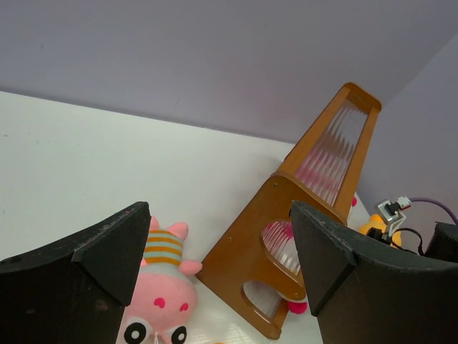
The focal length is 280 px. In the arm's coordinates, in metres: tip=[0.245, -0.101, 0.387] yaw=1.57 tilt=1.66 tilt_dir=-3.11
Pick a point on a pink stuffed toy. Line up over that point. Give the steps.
Pink stuffed toy: at (164, 299)
Going straight down, the gripper lands: below the picture
Offset right in the picture ≈ 0.034 m
Offset up in the picture ≈ 0.060 m
Picture right, in the arm's axes = (cos(yaw), sin(yaw)) = (cos(1.57), sin(1.57)) = (0.001, 1.000)
Picture up, in the arm's axes = (-sin(yaw), cos(yaw)) = (-1.000, 0.001)
Move = offset right × picture right + offset up × picture up = 0.034 × (0.001, 1.000) + 0.060 × (-1.000, 0.001) = (-0.060, 0.034) m
Goal = tip + move = (0.245, -0.101) + (-0.060, 0.034) = (0.185, -0.067) m
Length of the move = √((-0.060)² + 0.034²) = 0.069 m
Already lined up (within 0.02 m)? 0.069 ≥ 0.02, so no
